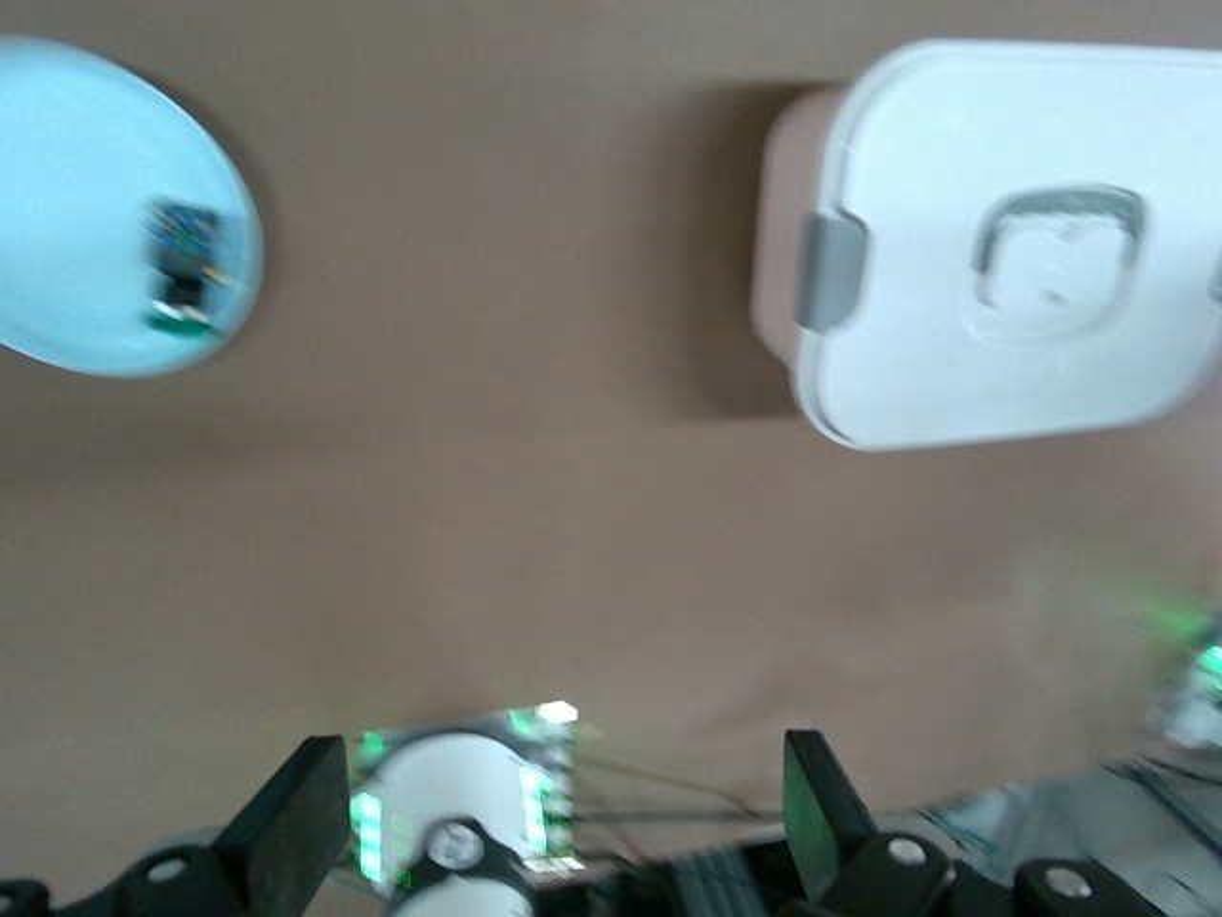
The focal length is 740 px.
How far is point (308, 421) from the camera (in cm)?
53.7
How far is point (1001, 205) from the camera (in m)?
0.438
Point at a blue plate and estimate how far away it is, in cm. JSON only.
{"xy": [77, 209], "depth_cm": 44.3}
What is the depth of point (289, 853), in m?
0.123
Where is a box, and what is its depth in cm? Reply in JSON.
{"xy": [1012, 249], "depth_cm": 45.3}
